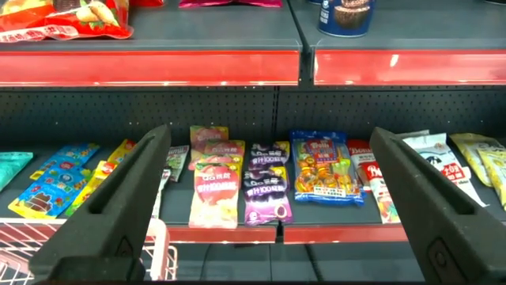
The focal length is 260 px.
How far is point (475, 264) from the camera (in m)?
0.064
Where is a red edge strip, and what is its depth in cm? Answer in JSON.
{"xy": [345, 67], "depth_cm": 29.7}
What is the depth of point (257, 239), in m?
0.584
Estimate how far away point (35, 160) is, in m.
0.736
